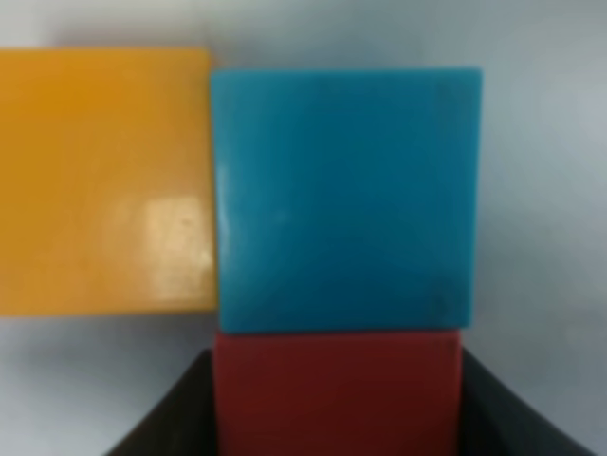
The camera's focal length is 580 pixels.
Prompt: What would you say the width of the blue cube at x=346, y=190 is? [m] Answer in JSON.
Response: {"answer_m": 0.044}

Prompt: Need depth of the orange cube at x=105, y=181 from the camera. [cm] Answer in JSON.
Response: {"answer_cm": 10.1}

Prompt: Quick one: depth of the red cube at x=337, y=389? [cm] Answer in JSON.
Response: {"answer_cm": 10.3}

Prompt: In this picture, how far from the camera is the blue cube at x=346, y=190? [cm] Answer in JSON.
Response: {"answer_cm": 9.7}

